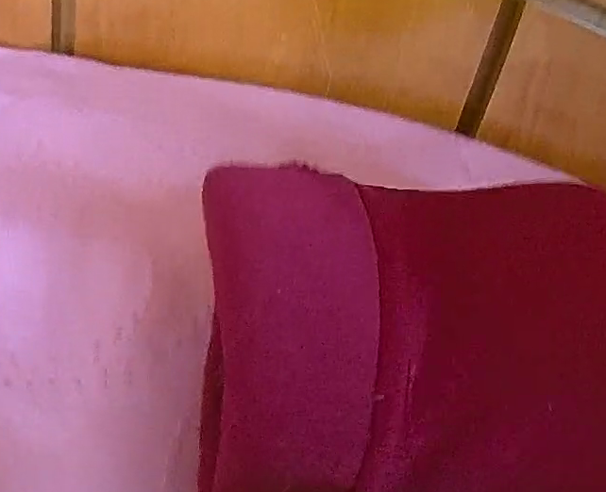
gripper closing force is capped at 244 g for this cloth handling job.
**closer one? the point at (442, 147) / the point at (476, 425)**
the point at (476, 425)

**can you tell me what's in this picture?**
a dark red piece of fabric with a folded or banded edge lies on a pale pink surface, with orange-brown tiles or panels behind it.

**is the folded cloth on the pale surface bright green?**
no, it's dark red

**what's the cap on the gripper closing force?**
the closing force is capped at 244 g.

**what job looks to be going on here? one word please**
folding

